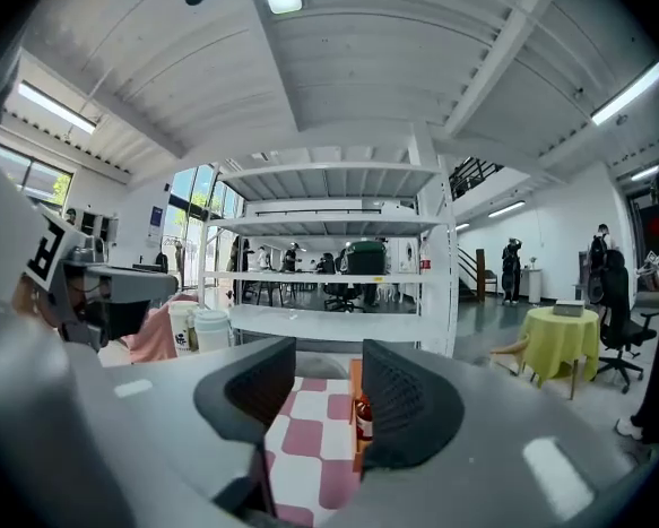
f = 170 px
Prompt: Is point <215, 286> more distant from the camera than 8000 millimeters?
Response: No

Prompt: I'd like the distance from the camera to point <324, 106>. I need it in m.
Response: 1.501 meters

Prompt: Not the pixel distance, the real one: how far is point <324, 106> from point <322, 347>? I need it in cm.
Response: 273.8 centimeters

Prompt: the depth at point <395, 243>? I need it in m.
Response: 5.024 meters

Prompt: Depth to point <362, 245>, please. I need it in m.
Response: 1.171 meters

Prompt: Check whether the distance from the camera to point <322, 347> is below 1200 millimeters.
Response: No

